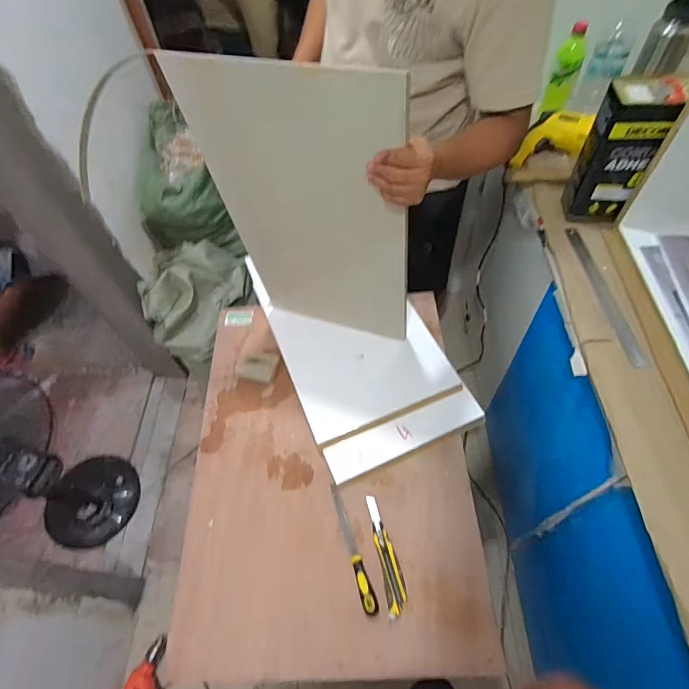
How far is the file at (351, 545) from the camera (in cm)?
84.8
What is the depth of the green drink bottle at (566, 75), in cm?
103.3
